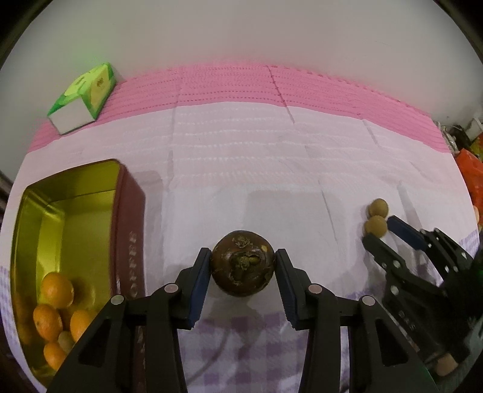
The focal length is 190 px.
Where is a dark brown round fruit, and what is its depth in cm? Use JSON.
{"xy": [242, 267], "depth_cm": 9.9}
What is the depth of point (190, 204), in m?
0.16
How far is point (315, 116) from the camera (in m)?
0.23
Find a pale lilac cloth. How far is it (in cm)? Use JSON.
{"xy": [241, 187], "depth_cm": 17.2}
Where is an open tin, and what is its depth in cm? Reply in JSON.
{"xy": [127, 218], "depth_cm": 12.0}
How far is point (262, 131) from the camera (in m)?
0.21
